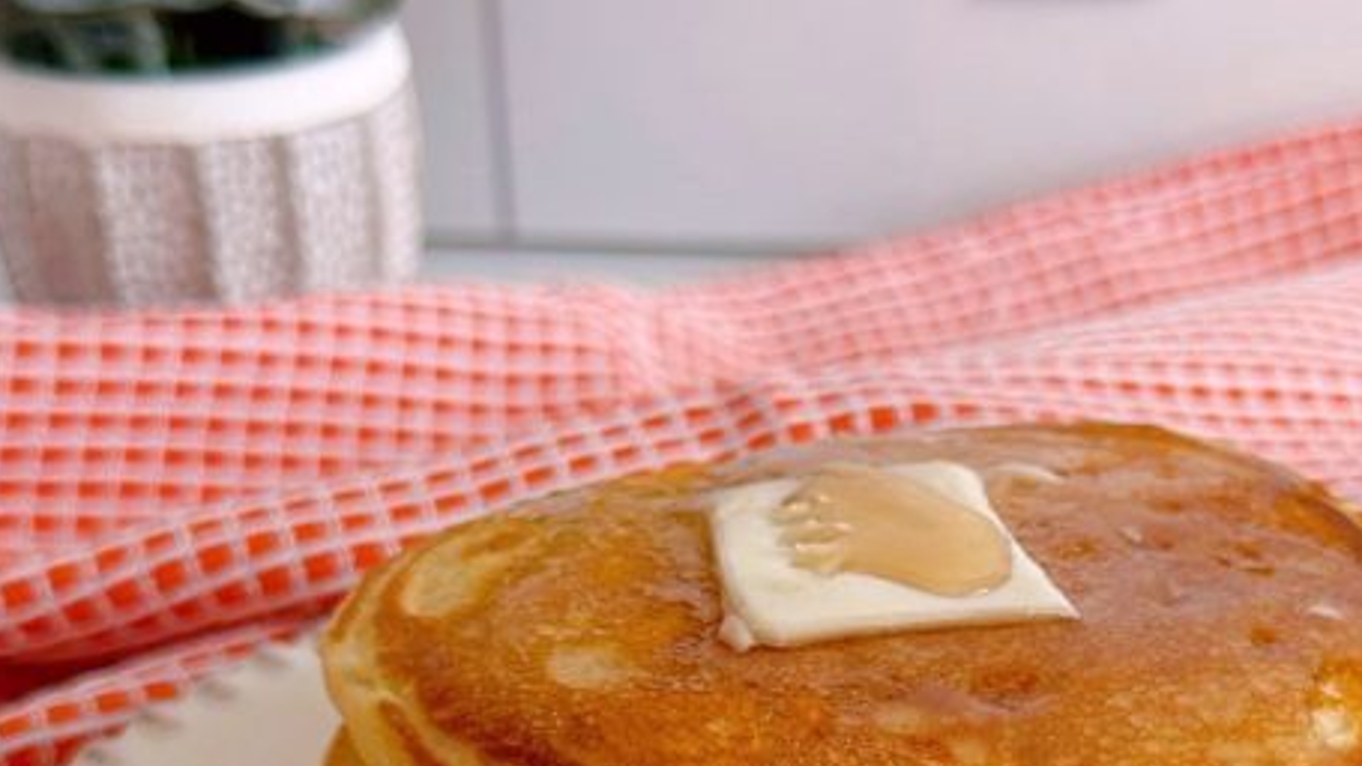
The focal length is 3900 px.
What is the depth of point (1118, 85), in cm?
92.0
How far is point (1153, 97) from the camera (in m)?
0.921
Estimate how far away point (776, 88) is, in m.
0.913
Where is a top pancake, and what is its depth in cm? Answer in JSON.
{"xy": [941, 740], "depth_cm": 39.0}
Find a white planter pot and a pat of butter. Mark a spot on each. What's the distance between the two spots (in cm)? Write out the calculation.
White planter pot: at (202, 178), depth ≈ 67.9 cm
Pat of butter: at (869, 558), depth ≈ 41.6 cm
Offset in the image plane ≈ 14.8 cm
Depth offset = 67.9 - 41.6 = 26.3 cm
Straight-line distance = √(offset in the image plane² + depth offset²) = √(14.8² + 26.3²) = 30.2 cm
